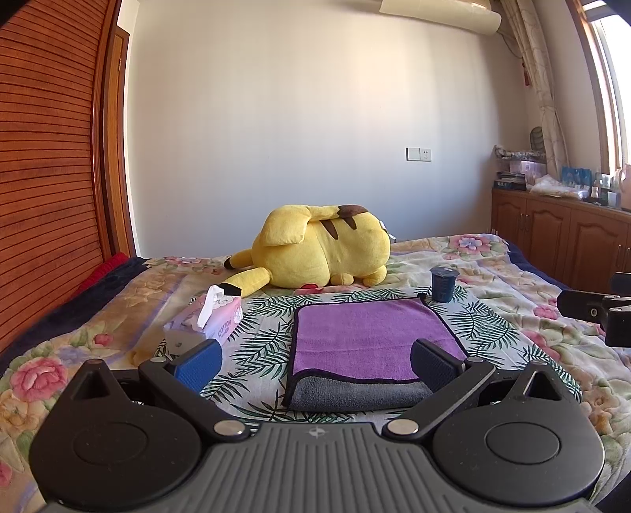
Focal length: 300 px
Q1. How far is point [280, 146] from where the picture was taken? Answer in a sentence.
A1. Point [280, 146] has a depth from the camera of 1.61 m.

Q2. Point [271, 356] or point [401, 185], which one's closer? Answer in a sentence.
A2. Between point [271, 356] and point [401, 185], the nearer to the camera turns out to be point [271, 356].

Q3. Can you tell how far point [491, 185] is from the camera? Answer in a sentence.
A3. The camera sees point [491, 185] at a depth of 1.72 m.

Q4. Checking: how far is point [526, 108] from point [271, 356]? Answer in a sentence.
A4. Point [526, 108] and point [271, 356] sit about 2.40 m from each other.

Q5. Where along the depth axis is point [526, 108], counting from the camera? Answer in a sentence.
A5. The camera is separated from point [526, 108] by 1.53 m.

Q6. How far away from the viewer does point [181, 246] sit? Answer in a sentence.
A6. The picture puts point [181, 246] at a depth of 1.76 m.

